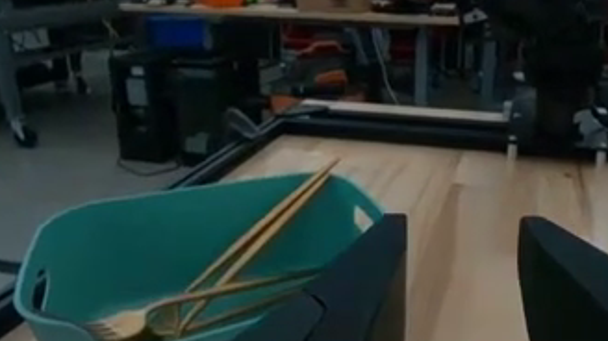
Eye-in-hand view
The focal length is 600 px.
Measured from the camera, the closer of the surface at [41, 258] and the surface at [193, 26] is the surface at [41, 258].
The surface at [254, 227] sits 43.8 cm from the camera.
The offset in depth of the surface at [43, 138] relative to the surface at [199, 67] is 73.0 cm.
Measured from the camera, the surface at [525, 2] is 51.5 cm away.
